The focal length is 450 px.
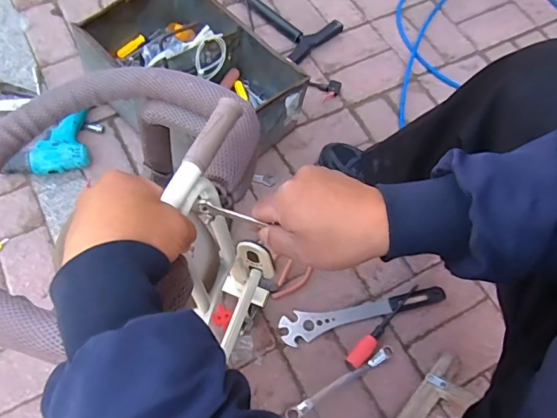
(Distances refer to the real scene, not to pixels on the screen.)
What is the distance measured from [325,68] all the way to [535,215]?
820 mm

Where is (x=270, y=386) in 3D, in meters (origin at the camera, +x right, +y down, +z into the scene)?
(-0.015, 0.309, 0.781)

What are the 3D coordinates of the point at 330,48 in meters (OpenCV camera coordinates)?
(0.124, -0.388, 1.096)

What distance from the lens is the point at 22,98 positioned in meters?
0.918

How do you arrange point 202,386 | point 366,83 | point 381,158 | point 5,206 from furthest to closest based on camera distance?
point 366,83, point 5,206, point 381,158, point 202,386

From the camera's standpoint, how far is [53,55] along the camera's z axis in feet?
3.247

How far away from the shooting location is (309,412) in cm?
75.1

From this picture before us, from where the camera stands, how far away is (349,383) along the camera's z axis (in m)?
0.785

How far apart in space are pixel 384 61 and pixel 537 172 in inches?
33.01

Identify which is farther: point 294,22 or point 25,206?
point 294,22

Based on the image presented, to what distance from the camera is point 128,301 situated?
26.1 cm

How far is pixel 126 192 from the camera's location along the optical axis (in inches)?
12.29

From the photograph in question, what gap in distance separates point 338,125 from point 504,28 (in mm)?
558

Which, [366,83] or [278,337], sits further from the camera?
[366,83]

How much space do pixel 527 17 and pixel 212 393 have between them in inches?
52.58

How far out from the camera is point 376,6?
46.42 inches

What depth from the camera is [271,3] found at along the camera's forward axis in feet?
3.717

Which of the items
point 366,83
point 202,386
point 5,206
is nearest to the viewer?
point 202,386

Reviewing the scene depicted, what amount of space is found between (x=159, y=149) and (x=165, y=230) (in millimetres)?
319

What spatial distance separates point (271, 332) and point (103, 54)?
597 millimetres

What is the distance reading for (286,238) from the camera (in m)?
0.382

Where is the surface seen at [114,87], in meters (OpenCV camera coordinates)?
(-0.195, -0.144, 0.520)

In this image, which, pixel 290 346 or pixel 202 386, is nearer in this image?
pixel 202 386
